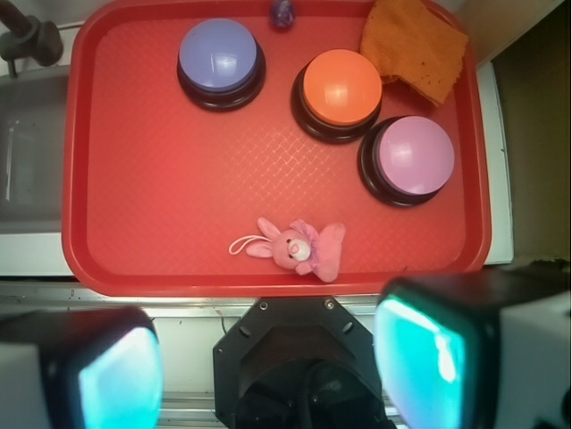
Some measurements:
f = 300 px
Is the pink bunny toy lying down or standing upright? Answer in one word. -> Lying
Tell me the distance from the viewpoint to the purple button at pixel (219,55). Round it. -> About 26 centimeters
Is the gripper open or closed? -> The gripper is open.
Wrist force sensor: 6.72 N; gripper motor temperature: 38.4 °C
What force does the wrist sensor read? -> The wrist force sensor reads 6.72 N.
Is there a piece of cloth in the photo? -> Yes, there is a piece of cloth near the top right corner.
